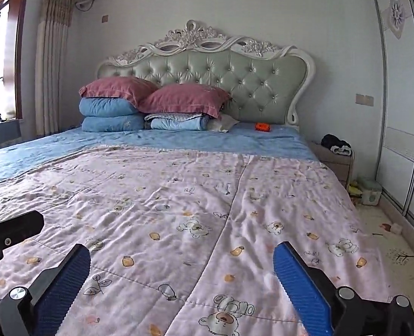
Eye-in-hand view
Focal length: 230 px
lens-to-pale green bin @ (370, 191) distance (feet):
5.4
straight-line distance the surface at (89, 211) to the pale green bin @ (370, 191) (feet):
6.8
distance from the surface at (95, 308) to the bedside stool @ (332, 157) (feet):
5.8
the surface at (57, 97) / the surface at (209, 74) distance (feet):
5.1
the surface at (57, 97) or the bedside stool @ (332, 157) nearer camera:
bedside stool @ (332, 157)
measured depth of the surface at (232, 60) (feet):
6.1
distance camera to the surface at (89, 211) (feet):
1.3
